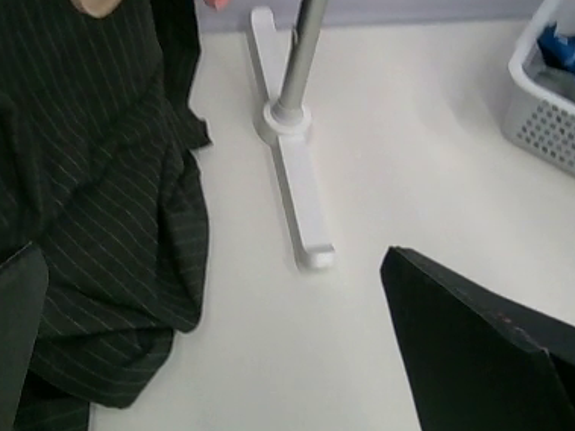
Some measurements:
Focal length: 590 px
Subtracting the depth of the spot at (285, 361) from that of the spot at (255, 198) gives 9.0 centimetres.
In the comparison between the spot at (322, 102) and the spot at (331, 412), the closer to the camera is the spot at (331, 412).
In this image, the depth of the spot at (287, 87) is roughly 60.4 centimetres.
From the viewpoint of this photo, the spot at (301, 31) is 54.3 centimetres away.
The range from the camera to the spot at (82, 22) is 42.1 centimetres.
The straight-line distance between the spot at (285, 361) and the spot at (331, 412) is 5.5 centimetres.
